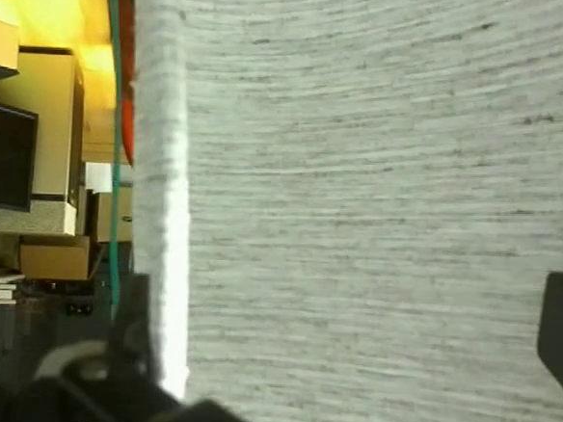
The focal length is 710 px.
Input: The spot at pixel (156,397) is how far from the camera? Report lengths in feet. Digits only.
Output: 0.3
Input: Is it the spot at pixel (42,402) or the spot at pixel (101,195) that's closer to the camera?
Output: spot at pixel (42,402)
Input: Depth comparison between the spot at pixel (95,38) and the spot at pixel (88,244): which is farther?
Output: spot at pixel (88,244)
